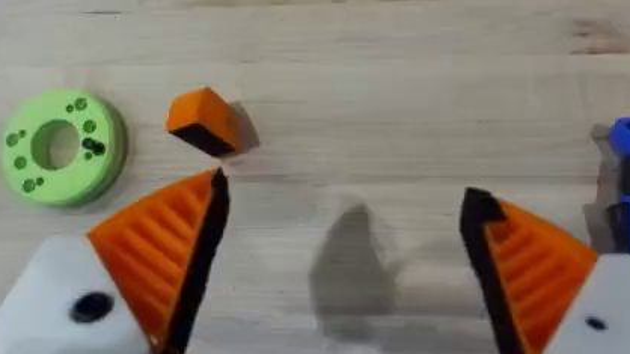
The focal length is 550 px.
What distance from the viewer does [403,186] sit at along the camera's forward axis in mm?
381

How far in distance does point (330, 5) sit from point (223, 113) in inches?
4.63

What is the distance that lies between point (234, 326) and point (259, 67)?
0.188m

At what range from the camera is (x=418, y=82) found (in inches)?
15.38

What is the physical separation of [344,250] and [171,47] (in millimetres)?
205

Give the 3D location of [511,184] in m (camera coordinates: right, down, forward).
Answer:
(0.134, 0.005, 0.369)

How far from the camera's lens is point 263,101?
40.8 centimetres

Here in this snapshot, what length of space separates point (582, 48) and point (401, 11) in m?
0.130

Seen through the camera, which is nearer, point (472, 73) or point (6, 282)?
point (472, 73)

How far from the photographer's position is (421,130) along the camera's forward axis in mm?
385

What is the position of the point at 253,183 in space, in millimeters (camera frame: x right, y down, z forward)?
(-44, 4, 399)

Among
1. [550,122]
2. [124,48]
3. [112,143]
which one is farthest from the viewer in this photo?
[124,48]

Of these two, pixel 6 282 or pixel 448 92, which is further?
pixel 6 282

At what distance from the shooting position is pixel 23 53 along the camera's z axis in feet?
1.469

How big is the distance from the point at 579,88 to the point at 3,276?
17.19 inches

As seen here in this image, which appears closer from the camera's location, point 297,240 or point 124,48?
point 297,240

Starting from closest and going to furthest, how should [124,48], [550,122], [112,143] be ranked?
[550,122] → [112,143] → [124,48]

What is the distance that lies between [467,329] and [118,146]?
0.277 meters

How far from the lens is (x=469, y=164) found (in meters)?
0.376

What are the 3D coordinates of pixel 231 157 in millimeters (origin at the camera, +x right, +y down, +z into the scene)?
(-61, -15, 405)

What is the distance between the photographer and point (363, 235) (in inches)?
14.98

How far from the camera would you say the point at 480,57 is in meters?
0.386

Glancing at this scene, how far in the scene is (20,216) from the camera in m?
0.426
